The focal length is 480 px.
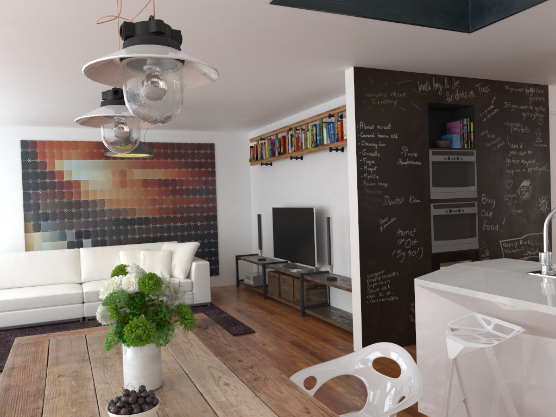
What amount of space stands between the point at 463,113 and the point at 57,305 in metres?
4.93

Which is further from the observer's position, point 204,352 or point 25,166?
point 25,166

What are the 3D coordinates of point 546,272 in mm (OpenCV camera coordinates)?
(1518, 361, 2722)

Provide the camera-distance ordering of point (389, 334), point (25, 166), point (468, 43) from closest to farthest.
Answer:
point (468, 43) < point (389, 334) < point (25, 166)

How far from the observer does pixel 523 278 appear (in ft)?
8.75

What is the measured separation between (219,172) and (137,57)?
6568 mm

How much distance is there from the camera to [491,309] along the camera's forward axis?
2.46m

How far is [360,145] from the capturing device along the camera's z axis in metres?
4.18

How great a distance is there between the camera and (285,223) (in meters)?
6.37

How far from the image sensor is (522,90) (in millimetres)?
4999

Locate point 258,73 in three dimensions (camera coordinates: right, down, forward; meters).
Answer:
(-0.17, -1.20, 4.28)

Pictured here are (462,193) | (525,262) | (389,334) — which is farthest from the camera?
(462,193)

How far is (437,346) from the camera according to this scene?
2.81 m

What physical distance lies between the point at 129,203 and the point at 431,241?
15.1 ft

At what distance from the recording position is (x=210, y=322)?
2.58 m

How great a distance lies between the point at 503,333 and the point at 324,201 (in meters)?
3.46

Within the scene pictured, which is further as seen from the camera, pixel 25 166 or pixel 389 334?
pixel 25 166

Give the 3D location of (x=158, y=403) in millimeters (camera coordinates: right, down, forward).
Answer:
(-340, 552, 1366)

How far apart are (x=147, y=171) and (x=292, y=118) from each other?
7.98ft

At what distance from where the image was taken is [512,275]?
2769 millimetres

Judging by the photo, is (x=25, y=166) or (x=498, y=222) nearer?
(x=498, y=222)

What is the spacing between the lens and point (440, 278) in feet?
9.38

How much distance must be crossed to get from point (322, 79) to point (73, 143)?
13.5 ft
